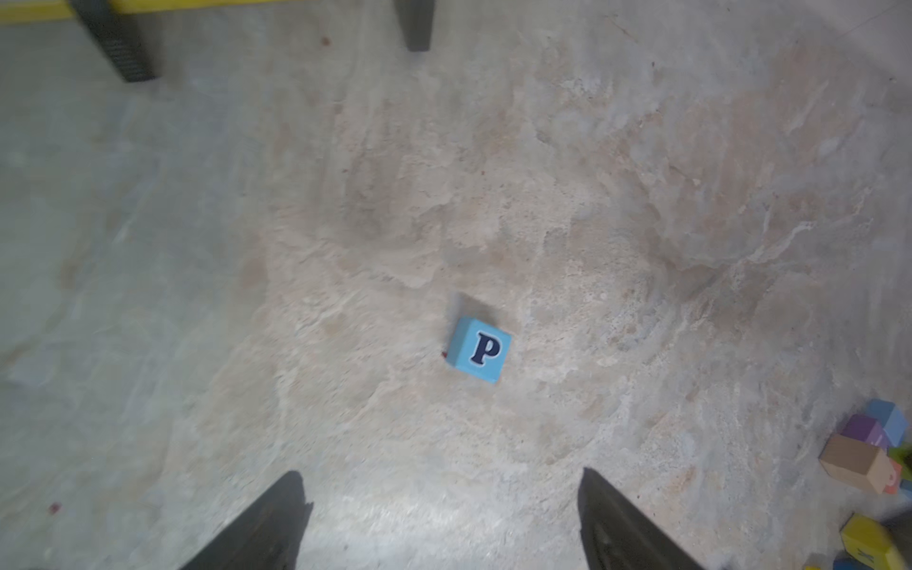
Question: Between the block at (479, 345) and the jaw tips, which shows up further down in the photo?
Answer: the jaw tips

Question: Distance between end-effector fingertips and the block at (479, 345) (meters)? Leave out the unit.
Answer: 0.091

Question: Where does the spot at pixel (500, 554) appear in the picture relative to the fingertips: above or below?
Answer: below

